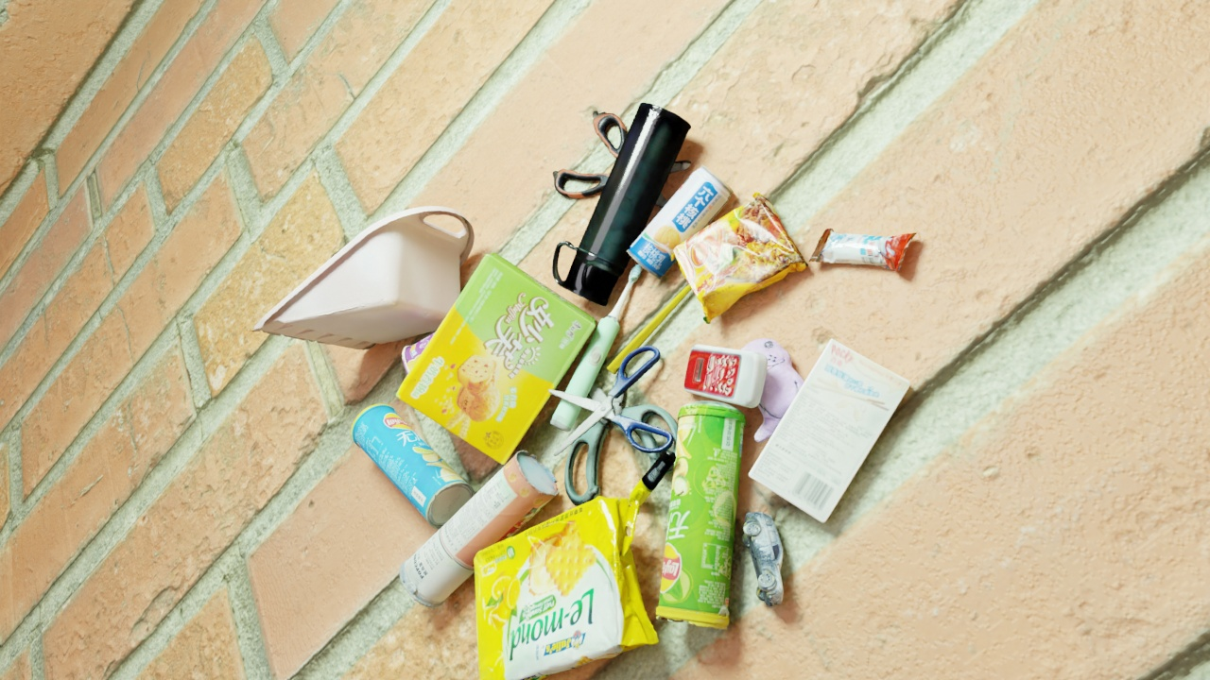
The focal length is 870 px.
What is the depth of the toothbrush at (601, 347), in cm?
104.1
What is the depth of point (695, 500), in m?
0.837
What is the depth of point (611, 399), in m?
0.976
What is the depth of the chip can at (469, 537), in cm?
104.2
